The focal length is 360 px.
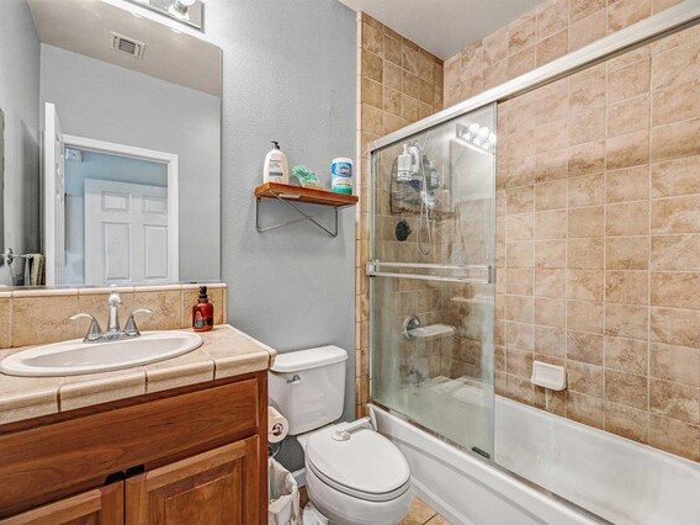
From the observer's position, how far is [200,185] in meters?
1.49

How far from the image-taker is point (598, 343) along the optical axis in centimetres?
172

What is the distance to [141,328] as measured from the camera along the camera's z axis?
4.34ft

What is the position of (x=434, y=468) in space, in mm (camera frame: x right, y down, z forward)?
(395, 969, 1677)

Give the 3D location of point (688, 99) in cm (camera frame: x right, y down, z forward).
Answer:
(137, -66, 145)

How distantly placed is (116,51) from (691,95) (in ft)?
7.37

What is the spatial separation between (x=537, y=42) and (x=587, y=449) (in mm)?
2091

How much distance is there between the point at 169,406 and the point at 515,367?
1.80 metres

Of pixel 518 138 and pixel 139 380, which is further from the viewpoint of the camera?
pixel 518 138

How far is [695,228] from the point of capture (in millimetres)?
1439

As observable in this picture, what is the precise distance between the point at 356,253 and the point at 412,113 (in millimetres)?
983

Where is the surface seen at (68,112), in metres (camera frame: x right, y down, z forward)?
(-0.97, -0.52, 1.22)

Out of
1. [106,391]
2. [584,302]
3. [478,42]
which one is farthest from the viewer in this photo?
[478,42]

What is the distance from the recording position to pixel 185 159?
1.45 m

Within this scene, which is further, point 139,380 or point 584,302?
point 584,302

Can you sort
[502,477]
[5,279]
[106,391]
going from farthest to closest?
[502,477] > [5,279] > [106,391]

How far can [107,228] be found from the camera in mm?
1288

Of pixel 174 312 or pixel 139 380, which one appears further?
pixel 174 312

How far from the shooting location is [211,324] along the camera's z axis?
1.38 m

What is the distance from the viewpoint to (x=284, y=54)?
1738mm

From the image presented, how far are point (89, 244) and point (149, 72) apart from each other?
701mm

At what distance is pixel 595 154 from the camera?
1.72 metres

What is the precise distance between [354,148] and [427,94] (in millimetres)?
752
